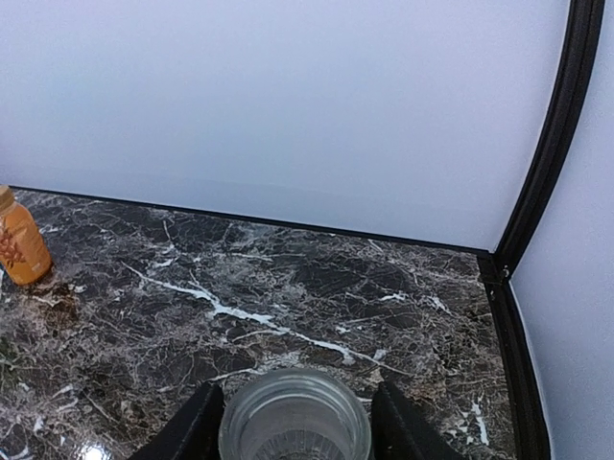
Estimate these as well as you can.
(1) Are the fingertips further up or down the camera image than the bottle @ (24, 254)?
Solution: The fingertips are further down in the camera image.
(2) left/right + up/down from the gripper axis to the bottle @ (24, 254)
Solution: It's 318 millimetres left and 62 millimetres down.
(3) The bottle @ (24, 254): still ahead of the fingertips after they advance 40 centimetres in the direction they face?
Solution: no
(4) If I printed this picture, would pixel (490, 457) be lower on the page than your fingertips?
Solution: Yes.
